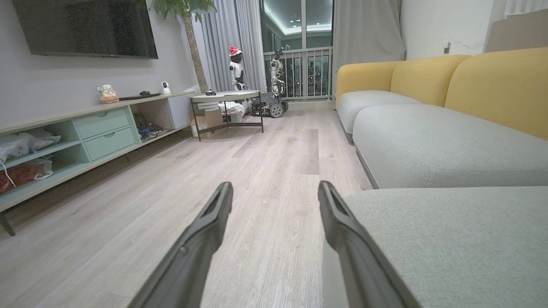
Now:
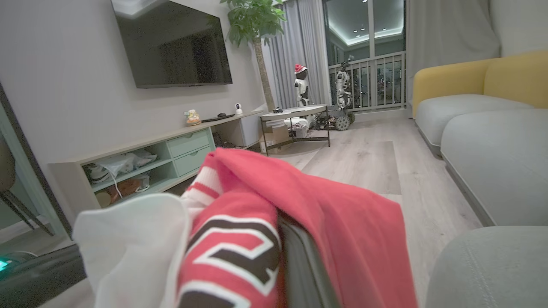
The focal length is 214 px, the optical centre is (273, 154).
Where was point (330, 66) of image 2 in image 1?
[265, 53]
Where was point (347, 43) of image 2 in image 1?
[284, 32]
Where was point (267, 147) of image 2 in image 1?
[199, 131]
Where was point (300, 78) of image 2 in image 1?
[235, 62]
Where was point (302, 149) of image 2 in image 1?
[236, 134]
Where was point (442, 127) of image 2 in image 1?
[354, 117]
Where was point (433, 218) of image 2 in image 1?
[340, 192]
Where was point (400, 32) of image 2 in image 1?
[330, 28]
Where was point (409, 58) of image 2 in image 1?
[335, 54]
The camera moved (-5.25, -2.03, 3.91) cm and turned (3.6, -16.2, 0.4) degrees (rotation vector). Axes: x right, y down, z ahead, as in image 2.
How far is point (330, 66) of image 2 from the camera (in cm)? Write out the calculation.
Same point in image 1: (265, 53)
Lens distortion: small
With the camera's turn undone = (265, 53) rotated by (-3.6, 16.2, -0.4) degrees = (325, 66)
Parallax in x = 325 - 330 = -5 px, too small to triangulate
Estimated depth ≈ 372.6 cm
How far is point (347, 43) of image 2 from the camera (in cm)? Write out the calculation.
Same point in image 1: (284, 32)
Lens distortion: small
With the camera's turn undone = (284, 32) rotated by (-3.6, 16.2, -0.4) degrees = (345, 43)
Parallax in x = 345 - 347 = -2 px, too small to triangulate
Estimated depth ≈ 365.5 cm
